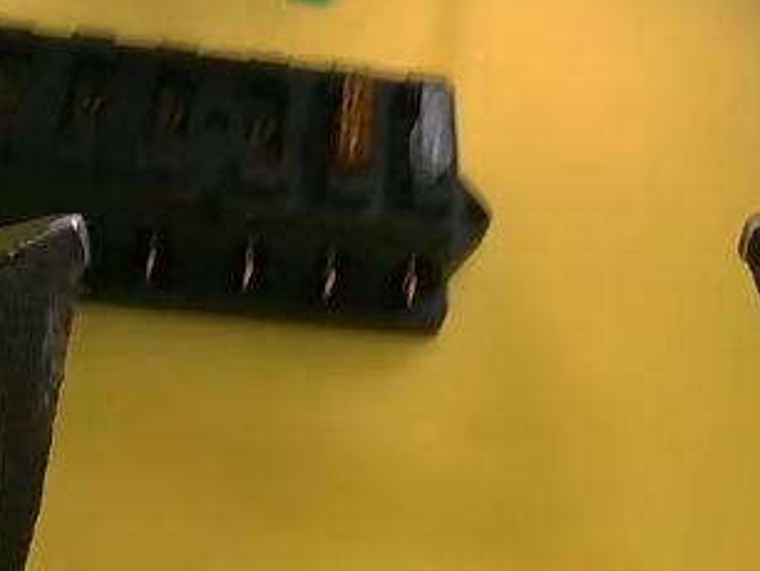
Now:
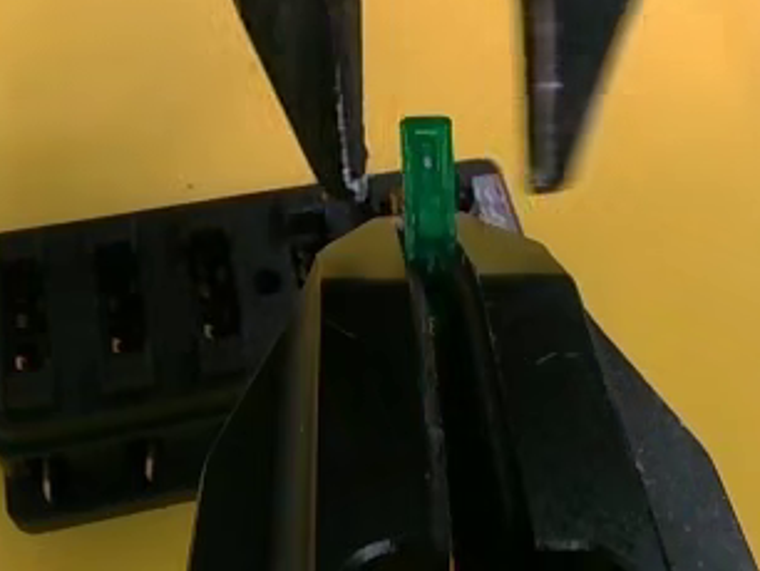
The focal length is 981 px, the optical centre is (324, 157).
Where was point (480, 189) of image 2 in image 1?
[428, 102]
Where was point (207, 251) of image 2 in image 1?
[175, 88]
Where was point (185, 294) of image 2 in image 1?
[142, 108]
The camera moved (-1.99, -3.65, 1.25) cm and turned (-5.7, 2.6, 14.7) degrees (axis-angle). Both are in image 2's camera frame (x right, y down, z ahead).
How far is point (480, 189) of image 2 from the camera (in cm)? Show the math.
Same point in image 1: (428, 102)
Lens distortion: small
Without the rotation = (428, 102) rotated by (5.7, -2.6, -14.7) degrees = (355, -15)
Shift in y = -15 - 189 = -204 px
Pixels from centre = -15 - 157 = -172 px
Depth = (focal length × move down - pixels from centre × move ahead) / shift = (981 × (-3.65) - (-172) × 1.25) / (-204) = (-3580.65 - (-215)) / (-204) = -3365.65 / (-204) = 16.5 cm
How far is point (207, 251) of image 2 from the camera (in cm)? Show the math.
Same point in image 1: (175, 88)
Lens distortion: small
Without the rotation = (175, 88) rotated by (5.7, -2.6, -14.7) degrees = (102, 36)
Shift in y = 36 - 251 = -215 px
Pixels from centre = 36 - 157 = -121 px
Depth = (focal length × move down - pixels from centre × move ahead) / shift = (981 × (-3.65) - (-121) × 1.25) / (-215) = (-3580.65 - (-151.25)) / (-215) = -3429.4 / (-215) = 16.0 cm
